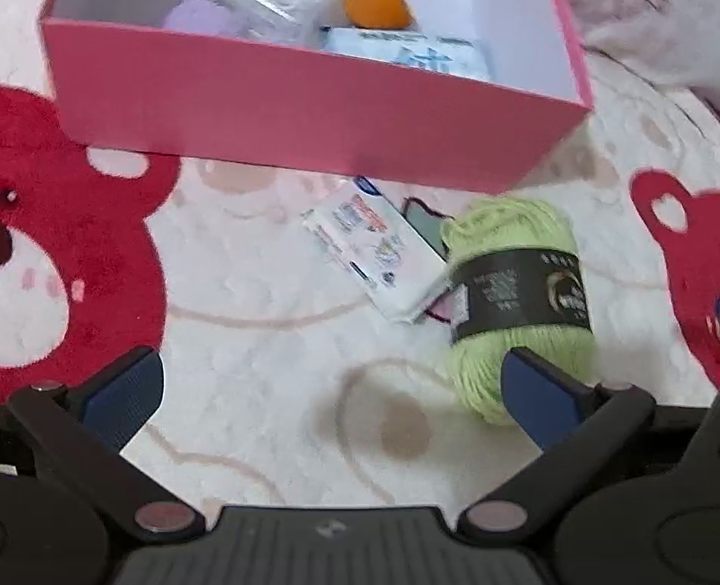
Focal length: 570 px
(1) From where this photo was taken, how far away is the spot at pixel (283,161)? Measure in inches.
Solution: 13 inches.
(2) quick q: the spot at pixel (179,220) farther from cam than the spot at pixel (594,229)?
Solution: No.
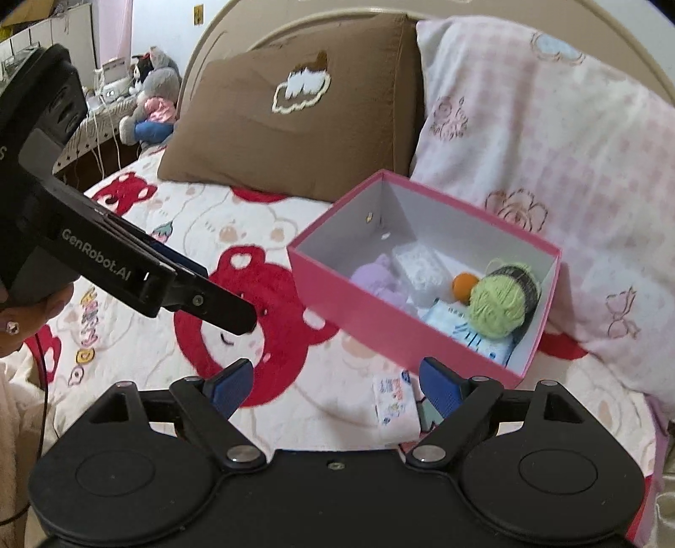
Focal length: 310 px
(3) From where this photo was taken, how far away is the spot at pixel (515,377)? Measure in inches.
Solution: 9 inches.
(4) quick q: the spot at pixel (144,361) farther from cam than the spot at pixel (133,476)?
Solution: Yes.
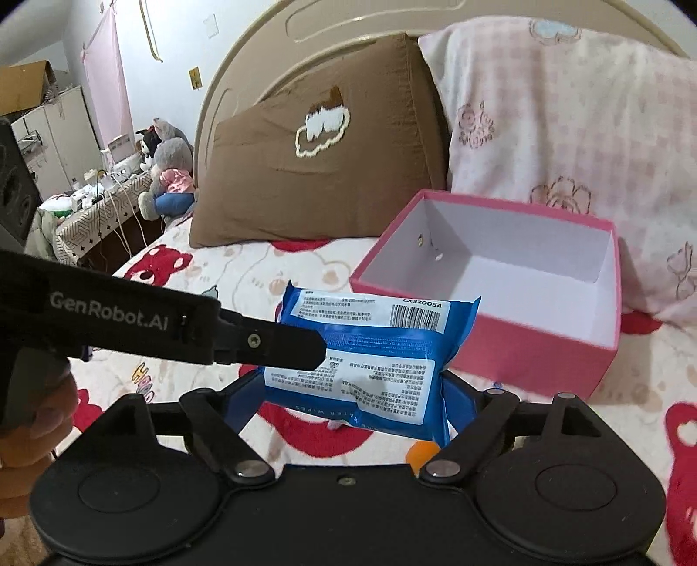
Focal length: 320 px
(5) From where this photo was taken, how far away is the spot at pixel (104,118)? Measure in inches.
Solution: 58 inches.
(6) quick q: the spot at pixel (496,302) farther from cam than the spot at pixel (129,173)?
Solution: No.
